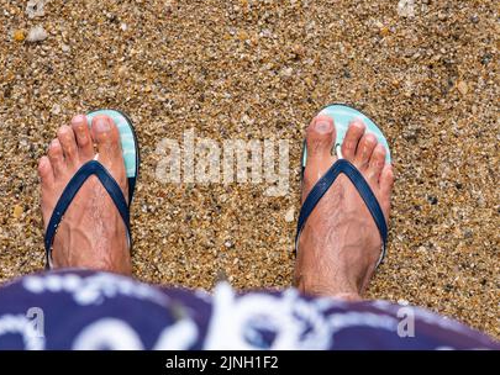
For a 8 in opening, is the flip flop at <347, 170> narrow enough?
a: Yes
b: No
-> a
